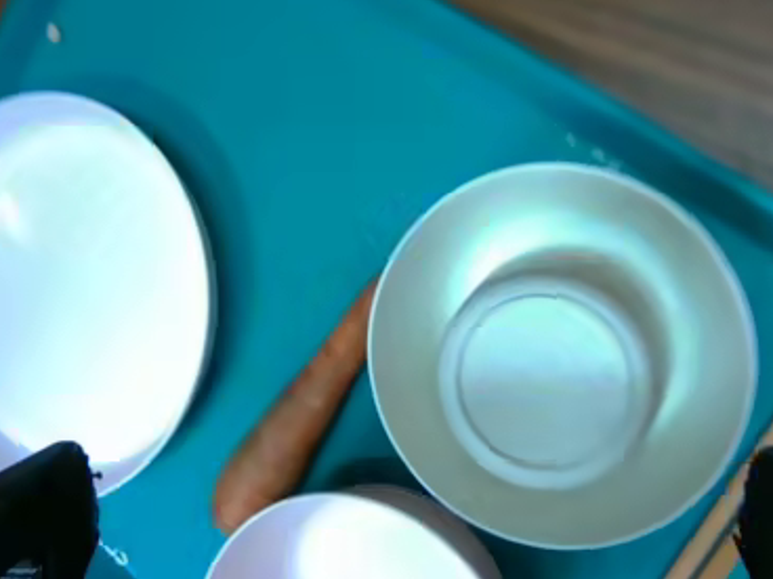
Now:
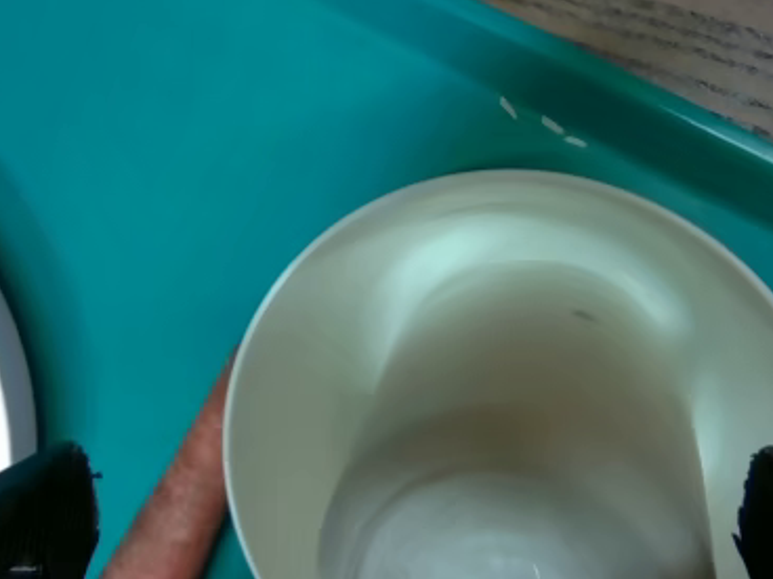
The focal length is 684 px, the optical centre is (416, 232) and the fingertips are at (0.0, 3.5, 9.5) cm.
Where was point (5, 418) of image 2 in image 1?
[206, 305]
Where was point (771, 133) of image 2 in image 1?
[746, 172]
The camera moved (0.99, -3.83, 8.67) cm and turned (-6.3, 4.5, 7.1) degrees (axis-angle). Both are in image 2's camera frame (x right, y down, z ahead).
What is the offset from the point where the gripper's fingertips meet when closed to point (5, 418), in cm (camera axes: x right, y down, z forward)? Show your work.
Same point in image 1: (206, 305)
Lens distortion: small
Without the rotation = (206, 305) rotated by (6.3, -4.5, -7.1) degrees = (154, 260)
Shift in y = 260 - 418 = -158 px
Pixels from centre = 260 - 232 = 28 px
Depth = (focal length * move down - pixels from centre * move ahead) / shift = (684 * (-3.83) - 28 * 8.67) / (-158) = (-2619.72 - 242.76) / (-158) = -2862.48 / (-158) = 18.1 cm
Right of the camera = (x - centre x) * depth / focal length = (5 - 416) * 18.1 / 684 = -10.9 cm
Down from the camera = (y - centre y) * depth / focal length = (418 - 232) * 18.1 / 684 = 4.9 cm
From the fingertips = (right, down, depth) - fingertips = (-10.9, 4.9, 18.1) - (0.0, 3.5, 9.5) = (-10.9, 1.4, 8.6) cm
Between the fingers? no
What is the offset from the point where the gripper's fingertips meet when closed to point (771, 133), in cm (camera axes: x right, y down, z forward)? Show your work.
Same point in image 1: (746, 172)
Lens distortion: small
Without the rotation = (746, 172) rotated by (6.3, -4.5, -7.1) degrees = (673, 62)
Shift in x = 673 - 771 = -98 px
Pixels from centre = 673 - 416 = 257 px
Depth = (focal length * move right - pixels from centre * move ahead) / shift = (684 * 0.99 - 257 * 8.67) / (-98) = (677.16 - 2228.19) / (-98) = -1551.03 / (-98) = 15.8 cm
Right of the camera = (x - centre x) * depth / focal length = (771 - 416) * 15.8 / 684 = 8.2 cm
Down from the camera = (y - centre y) * depth / focal length = (133 - 232) * 15.8 / 684 = -2.3 cm
From the fingertips = (right, down, depth) - fingertips = (8.2, -2.3, 15.8) - (0.0, 3.5, 9.5) = (8.2, -5.8, 6.3) cm
Between the fingers? no
